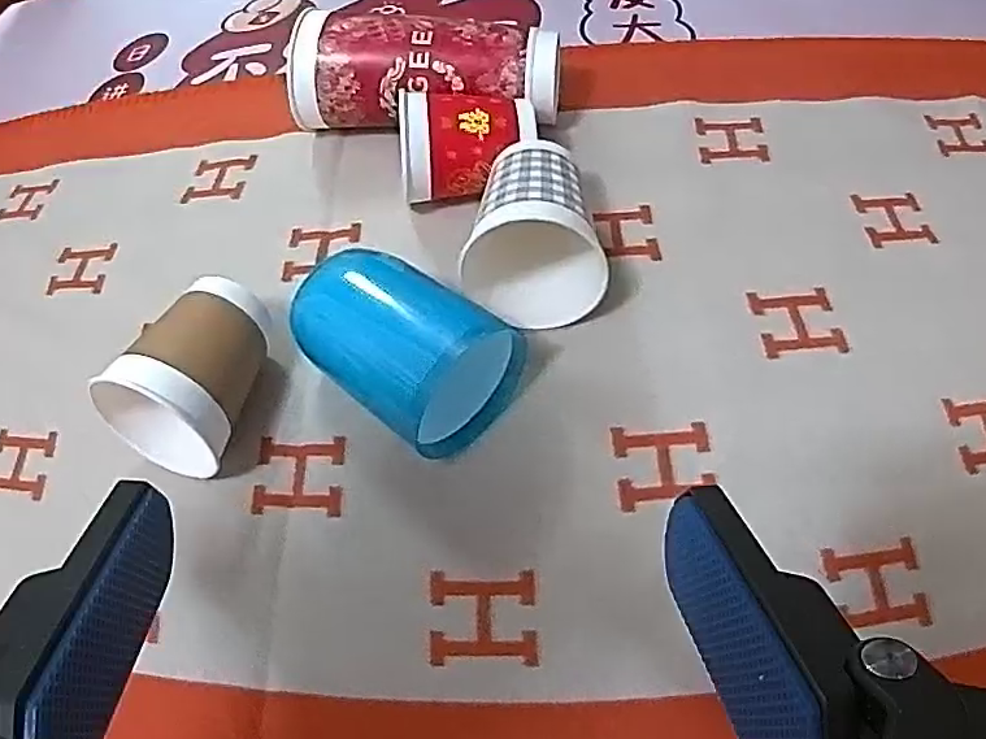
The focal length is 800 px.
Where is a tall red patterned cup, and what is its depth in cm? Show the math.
Location: (351, 64)
Endpoints: (289, 68), (556, 82)
Span in the image = sqrt((556 - 289)**2 + (82 - 68)**2) = 267 px
Actual span ~ 17.5 cm
Distance = focal length * actual span / span in the image = 800 * 17.5 / 267 = 52.4 cm
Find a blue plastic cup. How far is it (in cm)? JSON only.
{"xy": [408, 346], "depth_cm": 35.7}
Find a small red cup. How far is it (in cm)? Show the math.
Location: (451, 134)
Endpoints: (467, 95), (467, 196)
Span in the image = 196 - 95 = 101 px
Actual span ~ 6.0 cm
Distance = focal length * actual span / span in the image = 800 * 6.0 / 101 = 47.5 cm
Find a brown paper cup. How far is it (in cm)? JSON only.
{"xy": [177, 392], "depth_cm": 36.1}
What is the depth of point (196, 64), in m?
0.681
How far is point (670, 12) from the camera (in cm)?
61.2
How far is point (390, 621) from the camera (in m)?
0.334
